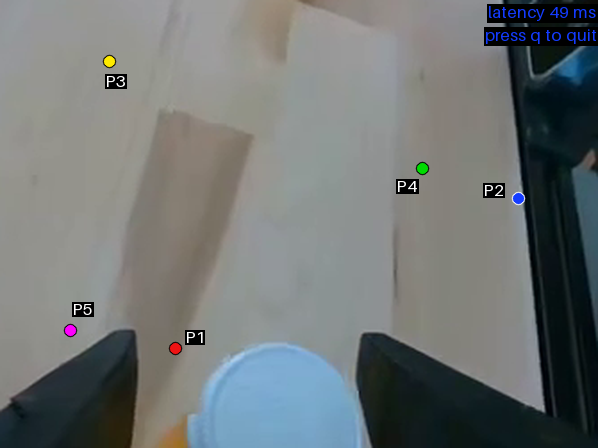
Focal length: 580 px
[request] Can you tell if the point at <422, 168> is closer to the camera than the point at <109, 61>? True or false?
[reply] false
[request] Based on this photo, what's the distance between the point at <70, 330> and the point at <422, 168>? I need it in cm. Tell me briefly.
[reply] A string stretched from the point at <70, 330> to the point at <422, 168> would measure 14.0 cm.
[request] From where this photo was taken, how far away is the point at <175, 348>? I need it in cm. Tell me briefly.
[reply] The distance from the camera to the point at <175, 348> is 15.5 cm.
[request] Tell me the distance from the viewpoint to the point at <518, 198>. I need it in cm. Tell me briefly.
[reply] The point at <518, 198> has a depth from the camera of 23.6 cm.
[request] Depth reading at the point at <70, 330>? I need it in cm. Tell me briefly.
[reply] The camera is separated from the point at <70, 330> by 14.6 cm.
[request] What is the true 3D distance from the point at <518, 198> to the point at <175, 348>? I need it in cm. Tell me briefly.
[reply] The real-world distance between the point at <518, 198> and the point at <175, 348> is approximately 14.8 cm.
